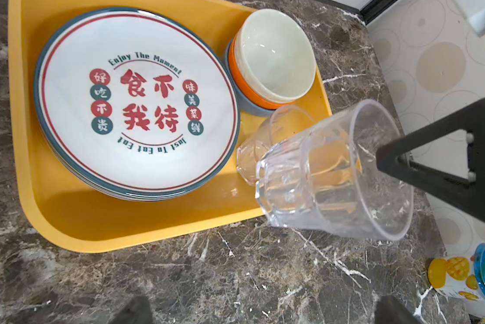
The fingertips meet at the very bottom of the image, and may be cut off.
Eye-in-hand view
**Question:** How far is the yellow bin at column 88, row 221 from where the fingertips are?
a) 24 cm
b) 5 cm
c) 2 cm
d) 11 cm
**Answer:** a)

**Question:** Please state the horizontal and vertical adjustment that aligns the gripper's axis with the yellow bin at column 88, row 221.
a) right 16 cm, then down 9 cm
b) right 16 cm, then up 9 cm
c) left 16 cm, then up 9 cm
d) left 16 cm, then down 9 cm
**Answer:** d)

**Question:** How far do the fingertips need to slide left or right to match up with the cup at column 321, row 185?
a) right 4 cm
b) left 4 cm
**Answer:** a)

